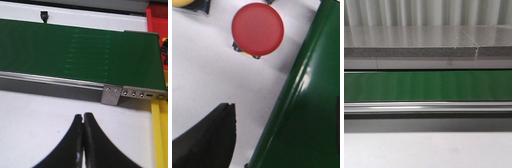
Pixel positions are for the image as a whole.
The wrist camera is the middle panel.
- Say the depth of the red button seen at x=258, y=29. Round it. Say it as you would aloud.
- seven inches
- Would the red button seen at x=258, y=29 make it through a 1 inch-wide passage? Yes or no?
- no
